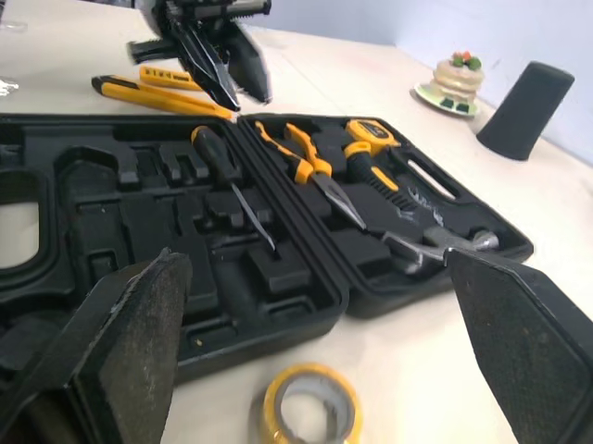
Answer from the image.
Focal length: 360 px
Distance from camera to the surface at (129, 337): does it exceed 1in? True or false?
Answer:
True.
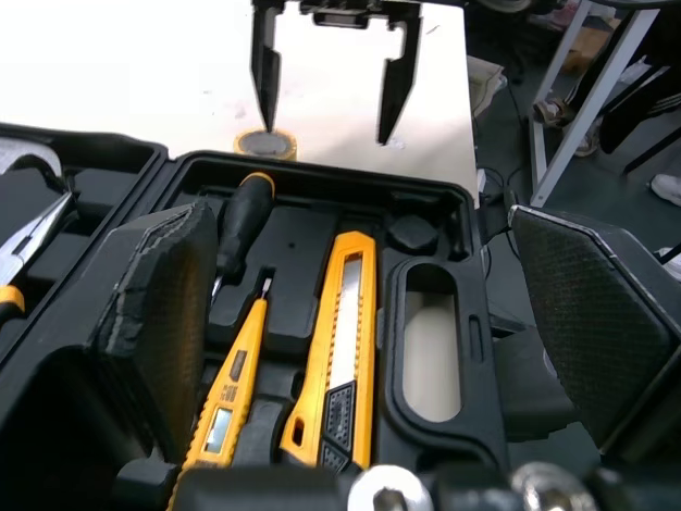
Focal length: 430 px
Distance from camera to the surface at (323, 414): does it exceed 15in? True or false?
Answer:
False.
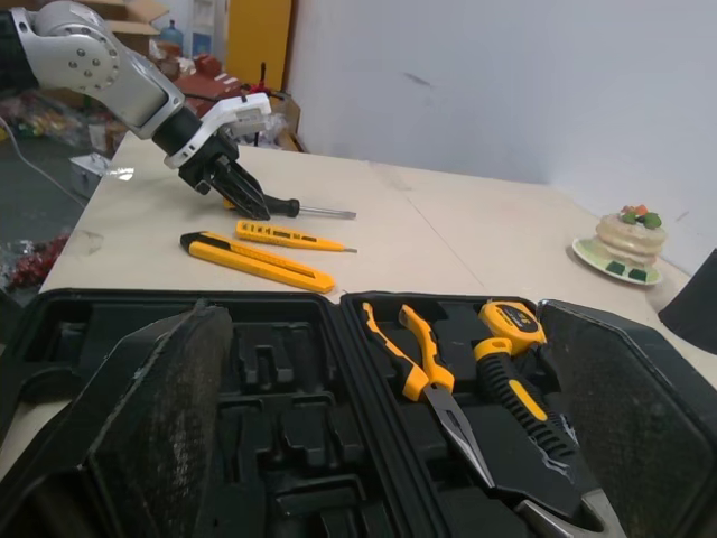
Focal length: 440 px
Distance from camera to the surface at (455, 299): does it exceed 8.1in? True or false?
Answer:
True.
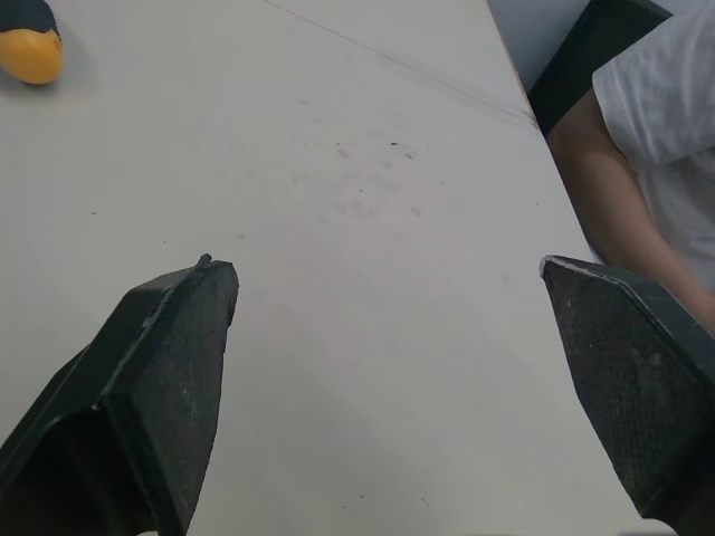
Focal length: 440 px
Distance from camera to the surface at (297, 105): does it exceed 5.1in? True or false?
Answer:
True.
